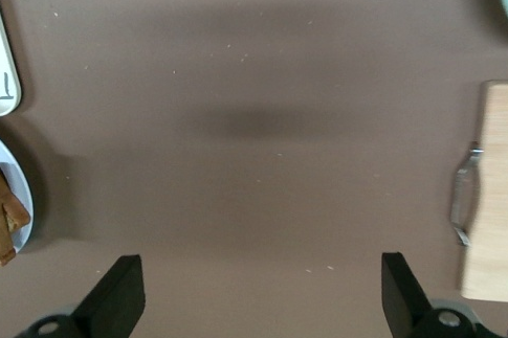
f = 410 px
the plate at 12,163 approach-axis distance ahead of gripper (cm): 27
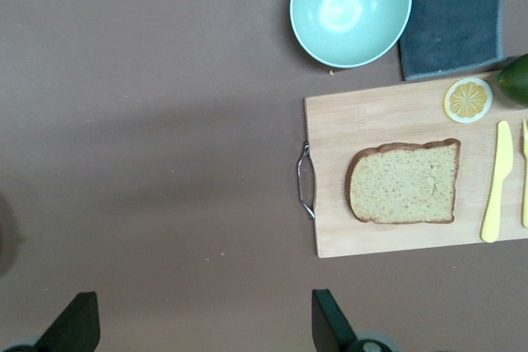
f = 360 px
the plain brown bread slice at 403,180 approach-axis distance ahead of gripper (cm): 33
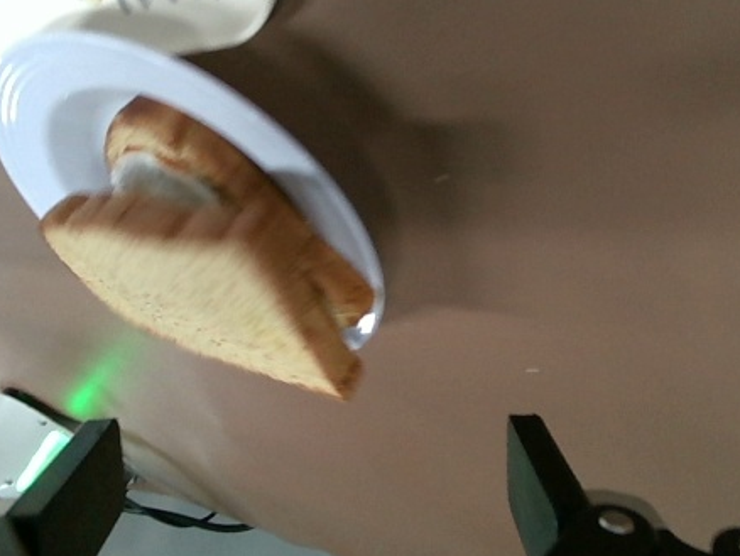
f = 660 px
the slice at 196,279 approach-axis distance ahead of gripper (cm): 10
